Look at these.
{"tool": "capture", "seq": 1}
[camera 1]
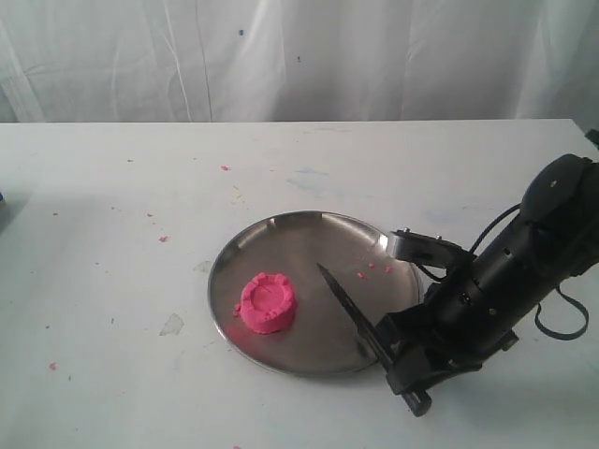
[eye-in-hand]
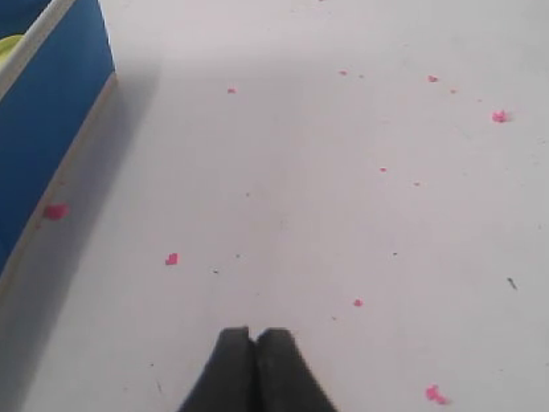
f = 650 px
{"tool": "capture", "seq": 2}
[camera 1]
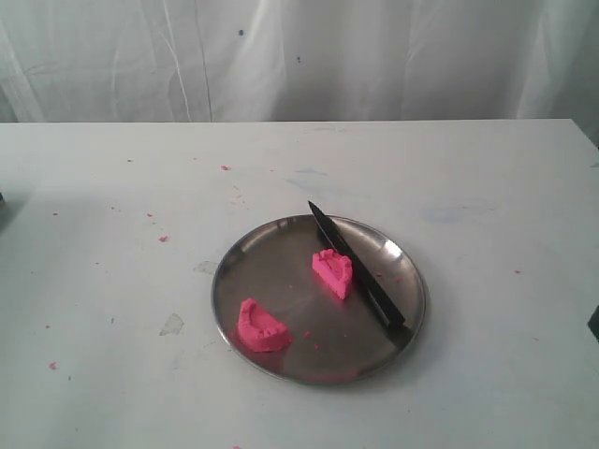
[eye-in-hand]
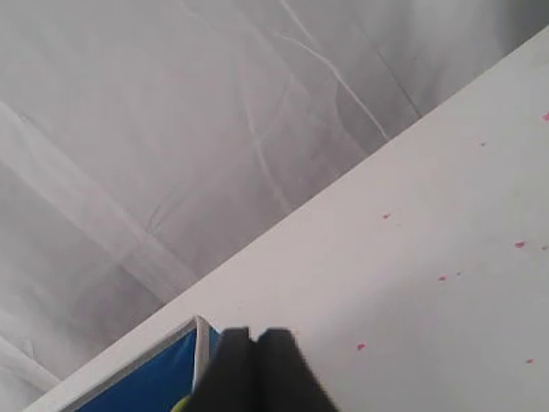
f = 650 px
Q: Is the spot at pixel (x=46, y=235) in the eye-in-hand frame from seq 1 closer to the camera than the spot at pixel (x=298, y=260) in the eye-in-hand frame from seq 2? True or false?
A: True
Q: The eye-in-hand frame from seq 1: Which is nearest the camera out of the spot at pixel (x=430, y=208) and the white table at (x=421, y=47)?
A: The spot at pixel (x=430, y=208)
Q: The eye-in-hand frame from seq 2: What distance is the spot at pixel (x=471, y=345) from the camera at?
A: 16.0 inches
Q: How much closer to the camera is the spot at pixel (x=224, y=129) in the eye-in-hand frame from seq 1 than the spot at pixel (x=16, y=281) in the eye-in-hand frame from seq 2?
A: 15.0 inches
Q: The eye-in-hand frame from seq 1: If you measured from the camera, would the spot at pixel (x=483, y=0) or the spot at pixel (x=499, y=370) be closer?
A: The spot at pixel (x=499, y=370)
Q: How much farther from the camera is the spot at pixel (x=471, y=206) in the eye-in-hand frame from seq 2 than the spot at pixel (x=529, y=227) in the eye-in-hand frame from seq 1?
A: 8.1 inches
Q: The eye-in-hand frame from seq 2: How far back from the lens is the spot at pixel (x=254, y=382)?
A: 3.7 inches
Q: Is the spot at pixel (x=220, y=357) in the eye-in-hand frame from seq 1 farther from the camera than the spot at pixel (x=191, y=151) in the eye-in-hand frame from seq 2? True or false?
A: False
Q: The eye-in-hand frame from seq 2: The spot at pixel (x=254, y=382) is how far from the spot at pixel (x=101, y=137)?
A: 25.8 inches
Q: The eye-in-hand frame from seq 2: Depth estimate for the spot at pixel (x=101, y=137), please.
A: 28.1 inches
